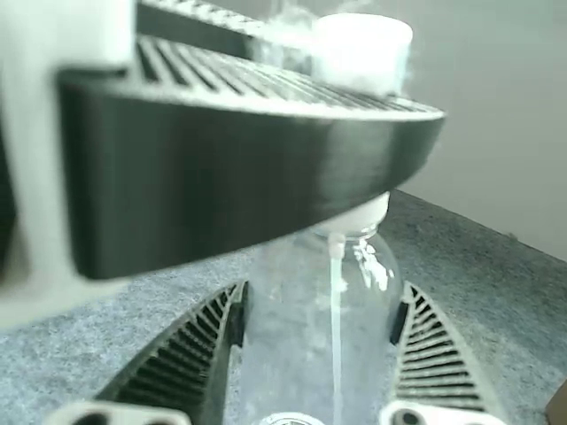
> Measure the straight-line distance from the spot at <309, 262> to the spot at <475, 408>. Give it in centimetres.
Approximately 4.9 centimetres
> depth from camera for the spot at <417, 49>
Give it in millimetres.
Approximately 424 millimetres
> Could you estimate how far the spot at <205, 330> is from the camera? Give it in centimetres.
Approximately 10.0 centimetres
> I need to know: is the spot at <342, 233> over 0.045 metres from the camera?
Yes
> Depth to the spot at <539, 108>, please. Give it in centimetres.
Approximately 38.7 centimetres
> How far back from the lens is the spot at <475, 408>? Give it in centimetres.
Approximately 7.8 centimetres
